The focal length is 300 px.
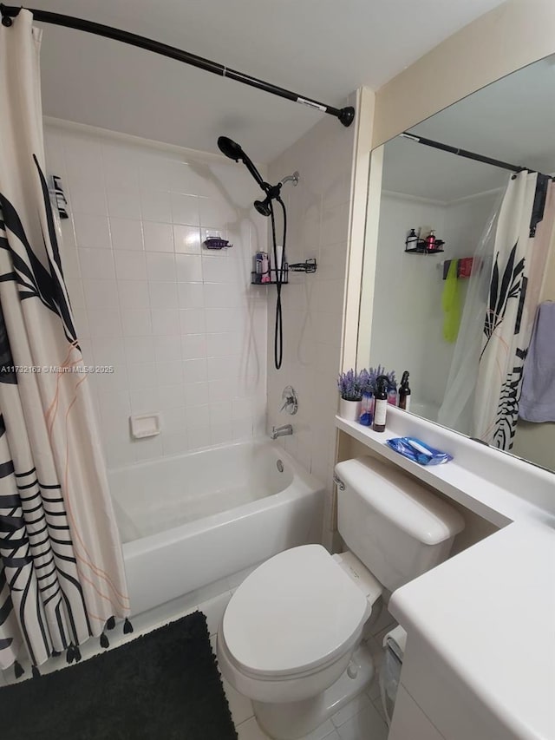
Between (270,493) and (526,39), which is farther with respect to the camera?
(270,493)

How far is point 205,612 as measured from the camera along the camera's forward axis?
4.46 feet

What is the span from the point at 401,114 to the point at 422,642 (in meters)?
1.48

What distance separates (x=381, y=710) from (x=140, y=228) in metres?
2.29

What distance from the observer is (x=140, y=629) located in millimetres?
1290

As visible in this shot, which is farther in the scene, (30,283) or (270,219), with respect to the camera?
(270,219)

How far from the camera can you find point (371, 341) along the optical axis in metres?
1.40

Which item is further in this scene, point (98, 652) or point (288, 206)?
point (288, 206)

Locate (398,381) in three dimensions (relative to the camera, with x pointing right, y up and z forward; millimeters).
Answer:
(559, -52, 1373)

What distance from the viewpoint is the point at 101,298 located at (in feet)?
5.10

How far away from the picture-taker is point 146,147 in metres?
1.50

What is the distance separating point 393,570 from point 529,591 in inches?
19.7

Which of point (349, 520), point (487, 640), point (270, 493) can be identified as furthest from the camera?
point (270, 493)

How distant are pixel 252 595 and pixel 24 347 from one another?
1.01m

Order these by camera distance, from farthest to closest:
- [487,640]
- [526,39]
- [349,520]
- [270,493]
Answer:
[270,493]
[349,520]
[526,39]
[487,640]

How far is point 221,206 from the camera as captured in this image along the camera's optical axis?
1.70m

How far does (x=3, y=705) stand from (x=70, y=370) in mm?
1222

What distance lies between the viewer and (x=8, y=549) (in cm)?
91

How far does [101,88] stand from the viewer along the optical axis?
1117 millimetres

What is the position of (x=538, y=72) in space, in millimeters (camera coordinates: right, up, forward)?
(688, 782, 782)

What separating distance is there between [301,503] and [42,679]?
1.17 meters

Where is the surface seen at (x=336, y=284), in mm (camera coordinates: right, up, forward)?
(265, 383, 1324)

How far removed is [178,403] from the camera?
1.85 metres
